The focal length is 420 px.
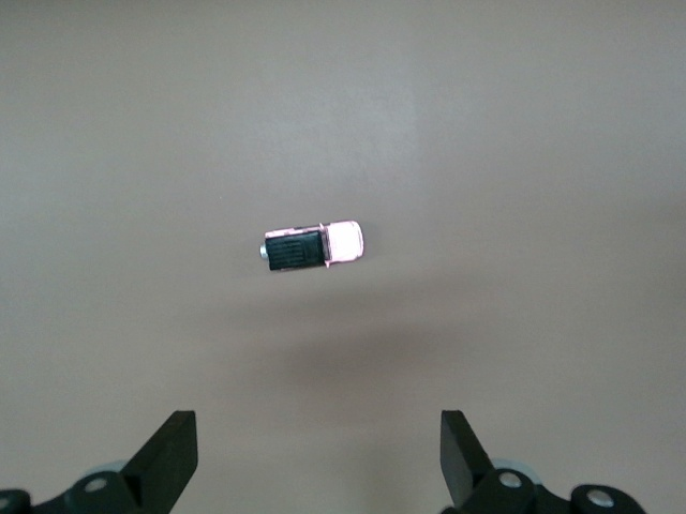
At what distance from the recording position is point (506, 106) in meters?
0.537

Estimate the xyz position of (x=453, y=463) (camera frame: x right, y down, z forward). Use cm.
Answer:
(3.5, 6.6, 13.4)

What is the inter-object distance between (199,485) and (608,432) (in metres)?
0.612

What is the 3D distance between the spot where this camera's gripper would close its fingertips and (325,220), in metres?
0.416

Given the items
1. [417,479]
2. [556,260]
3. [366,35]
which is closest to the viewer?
[366,35]

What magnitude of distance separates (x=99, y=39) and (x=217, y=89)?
0.534 feet

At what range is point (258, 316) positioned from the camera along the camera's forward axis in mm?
584

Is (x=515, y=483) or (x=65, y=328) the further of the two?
(x=65, y=328)

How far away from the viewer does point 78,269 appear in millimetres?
576

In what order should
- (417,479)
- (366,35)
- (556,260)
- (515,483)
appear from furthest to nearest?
(417,479) > (556,260) > (366,35) > (515,483)

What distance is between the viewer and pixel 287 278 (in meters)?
0.576

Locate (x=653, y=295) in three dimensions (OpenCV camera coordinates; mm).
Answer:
(427, 46, 572)

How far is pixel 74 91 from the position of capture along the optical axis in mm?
540

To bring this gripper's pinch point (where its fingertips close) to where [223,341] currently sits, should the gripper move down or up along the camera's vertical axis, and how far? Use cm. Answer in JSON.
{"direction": "down", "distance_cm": 5.1}

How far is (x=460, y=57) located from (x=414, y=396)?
0.465m

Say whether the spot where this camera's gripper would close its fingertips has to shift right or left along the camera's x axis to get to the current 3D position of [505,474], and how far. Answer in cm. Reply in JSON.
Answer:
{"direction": "right", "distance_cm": 5.0}

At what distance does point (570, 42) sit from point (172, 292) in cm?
62.3

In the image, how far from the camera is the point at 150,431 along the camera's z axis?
0.611m

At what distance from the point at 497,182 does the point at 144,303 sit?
20.25 inches

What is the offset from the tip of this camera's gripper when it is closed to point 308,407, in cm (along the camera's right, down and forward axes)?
(-4.5, 15.0, 43.8)

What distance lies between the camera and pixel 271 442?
24.07 inches

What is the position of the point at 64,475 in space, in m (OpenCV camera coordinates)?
(-0.425, 0.324, 0.623)

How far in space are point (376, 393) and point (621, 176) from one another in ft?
1.463

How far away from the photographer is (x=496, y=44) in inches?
20.66

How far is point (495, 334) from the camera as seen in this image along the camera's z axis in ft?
1.913

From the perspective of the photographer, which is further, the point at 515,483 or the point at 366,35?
the point at 366,35

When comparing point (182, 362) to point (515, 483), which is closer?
point (515, 483)
